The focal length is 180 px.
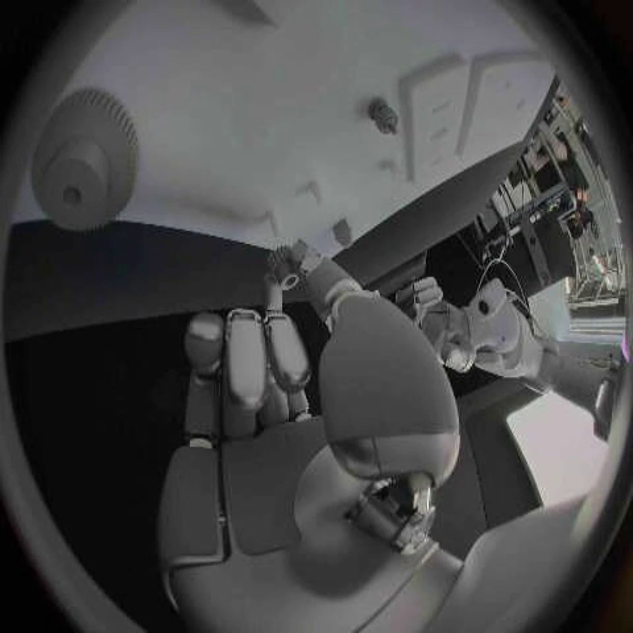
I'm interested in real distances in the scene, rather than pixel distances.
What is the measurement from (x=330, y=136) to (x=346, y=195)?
0.217 feet

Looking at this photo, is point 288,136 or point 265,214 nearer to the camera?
point 288,136

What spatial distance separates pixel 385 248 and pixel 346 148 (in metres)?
0.305

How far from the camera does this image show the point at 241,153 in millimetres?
79

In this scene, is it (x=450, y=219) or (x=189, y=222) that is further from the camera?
(x=450, y=219)

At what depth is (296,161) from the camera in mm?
100

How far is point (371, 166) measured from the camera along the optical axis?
12.7 centimetres

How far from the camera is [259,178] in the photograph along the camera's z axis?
3.94 inches

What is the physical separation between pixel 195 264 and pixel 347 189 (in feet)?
0.503

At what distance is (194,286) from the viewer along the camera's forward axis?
17.7cm

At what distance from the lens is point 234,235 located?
0.137m

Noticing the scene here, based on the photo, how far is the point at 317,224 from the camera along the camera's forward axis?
7.14 inches

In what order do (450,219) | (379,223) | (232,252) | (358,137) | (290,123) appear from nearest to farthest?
(290,123)
(358,137)
(232,252)
(379,223)
(450,219)

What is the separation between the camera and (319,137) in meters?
0.089

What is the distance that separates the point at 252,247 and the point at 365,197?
0.125 m

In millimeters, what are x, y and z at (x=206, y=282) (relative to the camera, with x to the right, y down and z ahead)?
(-122, -31, 184)

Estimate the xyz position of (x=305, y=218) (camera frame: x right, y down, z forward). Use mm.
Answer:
(-6, -75, 161)

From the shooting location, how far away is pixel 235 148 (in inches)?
2.92

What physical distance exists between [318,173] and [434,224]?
1.245 ft

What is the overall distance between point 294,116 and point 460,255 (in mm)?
3253

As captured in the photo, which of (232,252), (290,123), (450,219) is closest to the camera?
(290,123)

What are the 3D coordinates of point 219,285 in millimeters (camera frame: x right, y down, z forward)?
(-116, -30, 205)

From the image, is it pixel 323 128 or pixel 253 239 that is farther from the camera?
pixel 253 239
